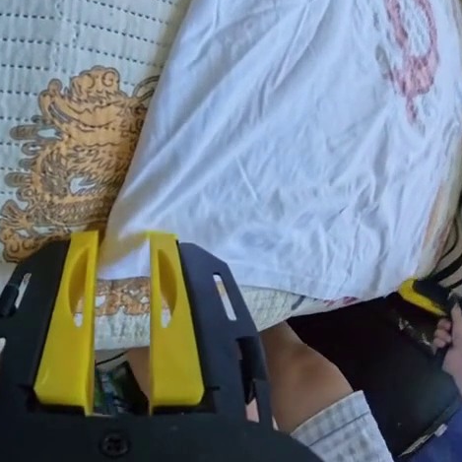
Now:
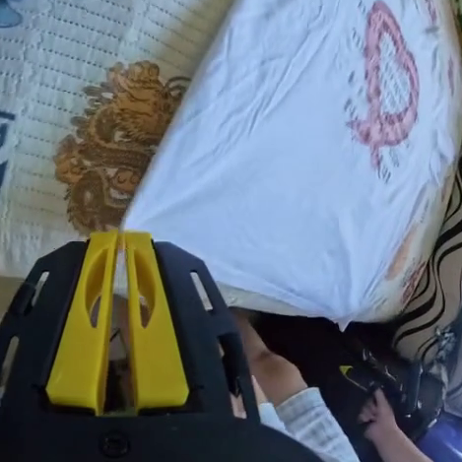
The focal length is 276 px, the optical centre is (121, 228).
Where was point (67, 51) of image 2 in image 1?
out of view
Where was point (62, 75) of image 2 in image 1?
out of view
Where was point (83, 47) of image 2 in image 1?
out of view
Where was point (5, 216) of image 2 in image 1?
out of view
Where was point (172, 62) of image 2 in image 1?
[137, 57]
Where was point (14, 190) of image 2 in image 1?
out of view
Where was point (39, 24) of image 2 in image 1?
out of view
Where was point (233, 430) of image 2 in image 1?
on the gripper
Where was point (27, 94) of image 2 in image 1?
out of view
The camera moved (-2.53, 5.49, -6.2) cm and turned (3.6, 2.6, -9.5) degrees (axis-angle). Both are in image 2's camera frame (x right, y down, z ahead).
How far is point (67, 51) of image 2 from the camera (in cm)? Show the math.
Match in image 1: out of view, so can't triangulate
Estimated depth ≈ 17.8 cm
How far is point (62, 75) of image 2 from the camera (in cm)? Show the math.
Match in image 1: out of view, so can't triangulate
Estimated depth ≈ 18.4 cm
